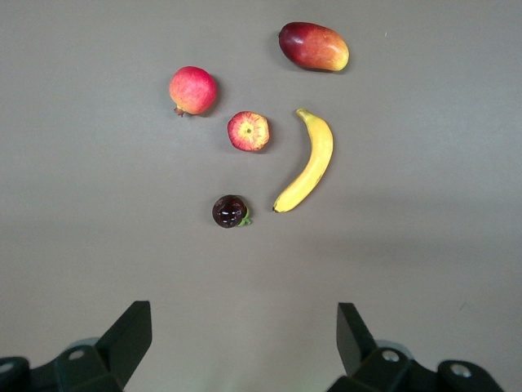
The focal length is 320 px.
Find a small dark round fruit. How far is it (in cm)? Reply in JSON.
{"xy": [229, 211], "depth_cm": 56.2}
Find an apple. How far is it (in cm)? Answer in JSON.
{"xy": [249, 132], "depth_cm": 52.7}
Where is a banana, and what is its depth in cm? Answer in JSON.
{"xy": [321, 138], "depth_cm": 54.4}
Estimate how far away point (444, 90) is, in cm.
55.2
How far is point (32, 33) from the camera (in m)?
0.591
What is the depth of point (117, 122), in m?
0.605
